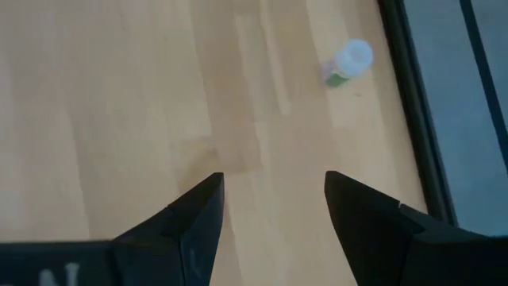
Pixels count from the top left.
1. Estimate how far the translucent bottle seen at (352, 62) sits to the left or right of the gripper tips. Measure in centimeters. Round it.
Looks like 9 cm right.
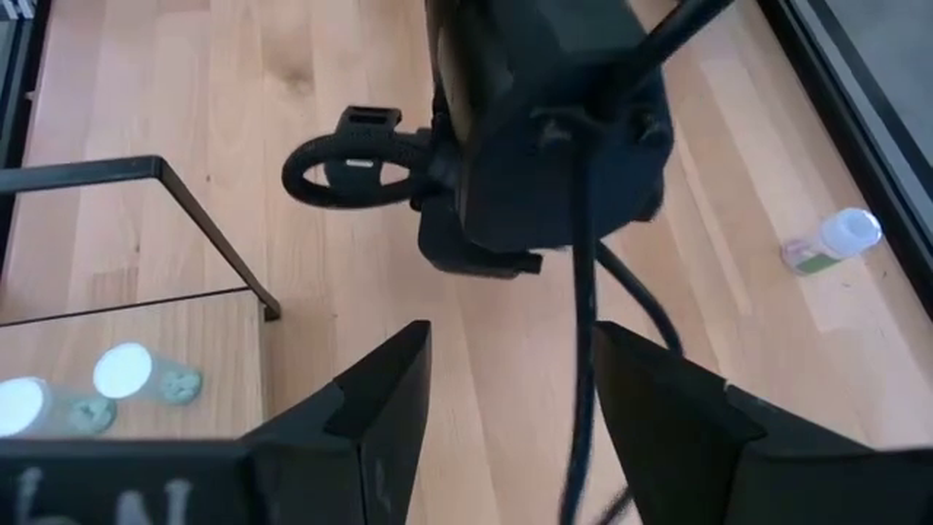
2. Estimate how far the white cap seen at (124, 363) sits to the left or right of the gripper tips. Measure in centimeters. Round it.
Looks like 18 cm left.
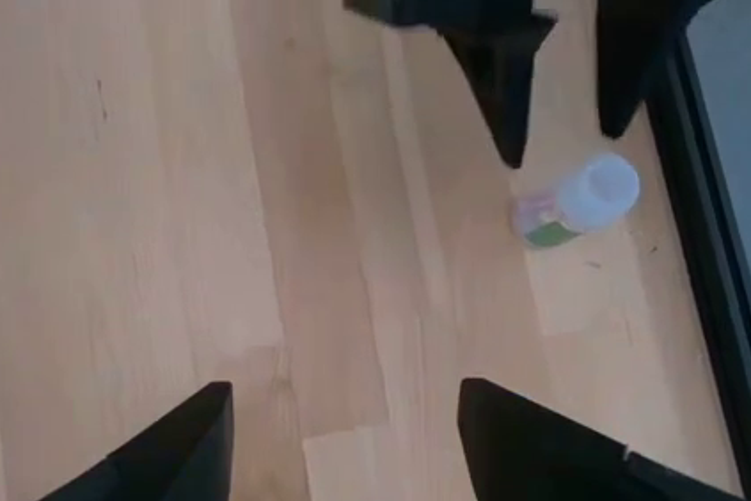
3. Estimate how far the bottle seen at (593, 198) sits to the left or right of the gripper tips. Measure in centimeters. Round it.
Looks like 13 cm right.
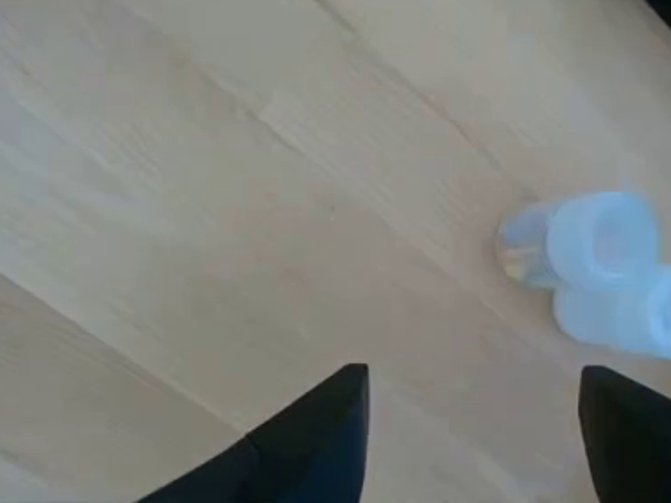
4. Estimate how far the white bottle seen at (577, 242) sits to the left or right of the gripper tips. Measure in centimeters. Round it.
Looks like 4 cm right.
